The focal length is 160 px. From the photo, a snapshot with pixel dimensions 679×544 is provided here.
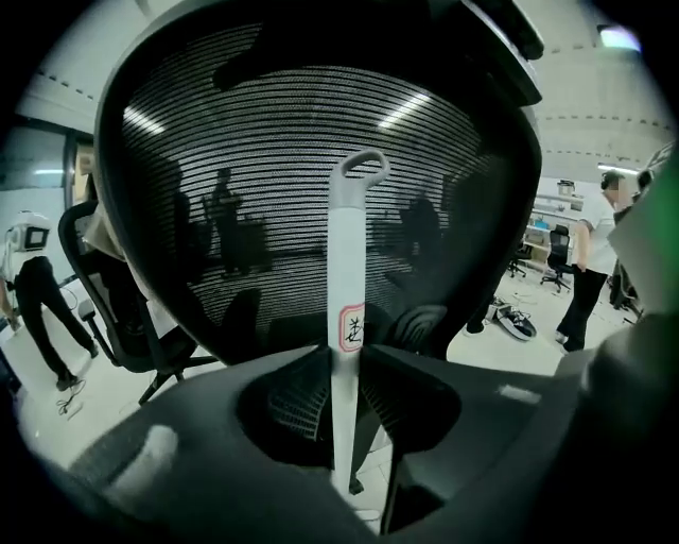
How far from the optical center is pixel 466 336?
106.5 cm

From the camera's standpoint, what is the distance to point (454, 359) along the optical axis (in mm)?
873

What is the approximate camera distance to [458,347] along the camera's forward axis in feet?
3.156

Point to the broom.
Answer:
[347, 256]
